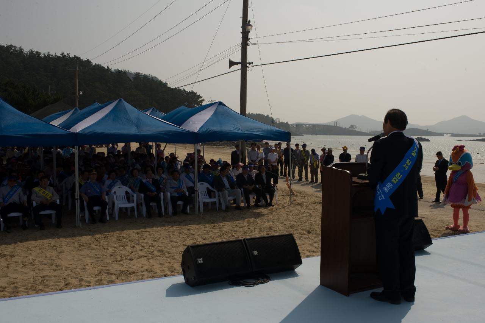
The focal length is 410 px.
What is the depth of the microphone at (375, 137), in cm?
416.4
